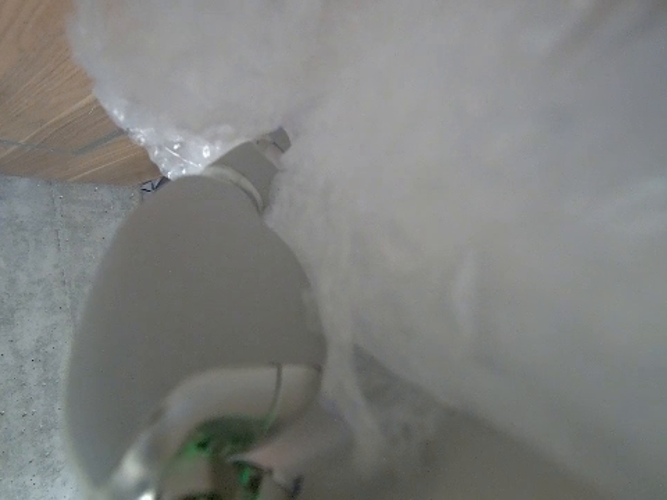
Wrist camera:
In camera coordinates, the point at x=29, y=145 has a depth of 0.448 m.
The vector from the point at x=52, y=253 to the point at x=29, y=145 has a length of 0.297 m.
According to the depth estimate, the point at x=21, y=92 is 0.317 m from the camera.
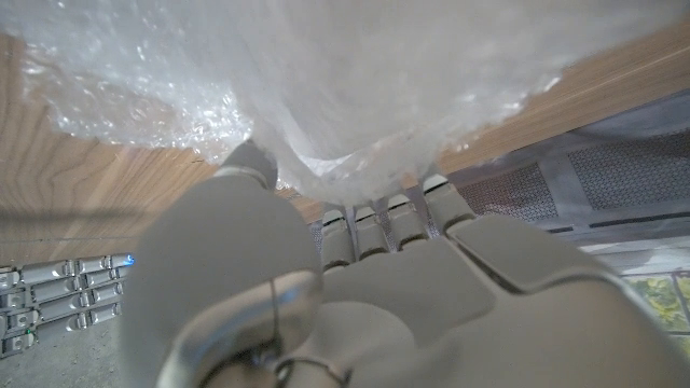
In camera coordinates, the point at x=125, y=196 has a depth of 0.307 m.
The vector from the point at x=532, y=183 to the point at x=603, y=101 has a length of 0.136 m.
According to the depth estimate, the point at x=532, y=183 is 0.422 m from the camera.
